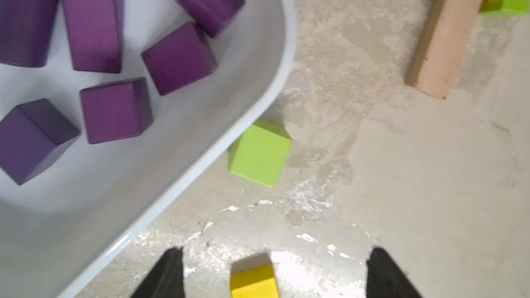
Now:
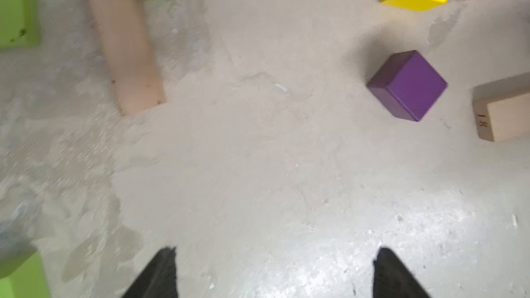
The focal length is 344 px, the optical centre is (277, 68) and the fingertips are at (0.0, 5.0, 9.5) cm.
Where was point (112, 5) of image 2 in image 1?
[464, 5]
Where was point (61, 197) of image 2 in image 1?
[323, 105]
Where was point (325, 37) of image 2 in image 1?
out of view
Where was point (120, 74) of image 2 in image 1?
[433, 57]
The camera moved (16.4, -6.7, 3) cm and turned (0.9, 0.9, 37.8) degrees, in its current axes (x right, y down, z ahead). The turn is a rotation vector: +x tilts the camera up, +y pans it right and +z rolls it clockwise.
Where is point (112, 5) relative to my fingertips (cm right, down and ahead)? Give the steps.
In image 1: (464, 5)
Lens distortion: small
Without the rotation = (464, 5) rotated by (-0.9, -0.9, -37.8) degrees = (382, -88)
Shift in x = 382 - 112 = 270 px
Pixels from centre = 382 - 277 = 105 px
Depth = (focal length * move right - pixels from centre * move ahead) / shift = (344 * 16.4 - 105 * 3) / 270 = (5641.6 - 315) / 270 = 5326.6 / 270 = 19.7 cm
Right of the camera ~ -9.5 cm
Down from the camera ~ -3.4 cm
From the fingertips = (right, down, depth) - fingertips = (-9.5, -3.4, 19.7) - (0.0, 5.0, 9.5) = (-9.5, -8.4, 10.2) cm
Between the fingers? no
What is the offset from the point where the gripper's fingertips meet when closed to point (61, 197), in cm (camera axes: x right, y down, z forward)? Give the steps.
In image 1: (323, 105)
Lens distortion: small
Without the rotation = (323, 105) rotated by (-0.9, -0.9, -37.8) degrees = (333, 76)
Shift in x = 333 - 61 = 272 px
Pixels from centre = 333 - 277 = 56 px
Depth = (focal length * move right - pixels from centre * move ahead) / shift = (344 * 16.4 - 56 * 3) / 272 = (5641.6 - 168) / 272 = 5473.6 / 272 = 20.1 cm
Right of the camera ~ -12.6 cm
Down from the camera ~ 7.1 cm
From the fingertips = (right, down, depth) - fingertips = (-12.6, 7.1, 20.1) - (0.0, 5.0, 9.5) = (-12.6, 2.1, 10.6) cm
Between the fingers? no
